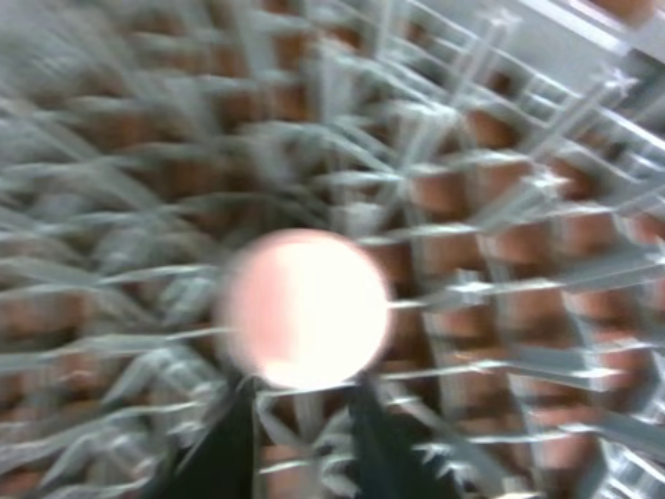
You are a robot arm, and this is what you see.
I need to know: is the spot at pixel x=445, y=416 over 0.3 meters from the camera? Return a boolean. false
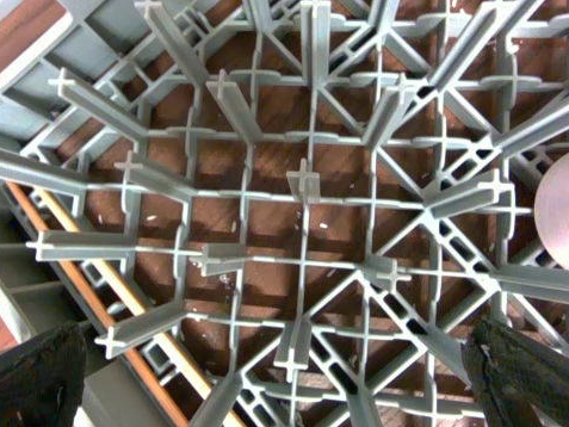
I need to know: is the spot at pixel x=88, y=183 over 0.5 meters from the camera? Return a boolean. false
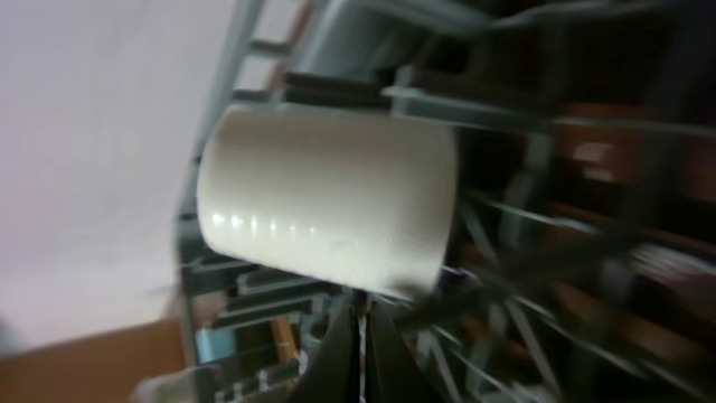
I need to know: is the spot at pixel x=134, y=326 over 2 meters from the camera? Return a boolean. false
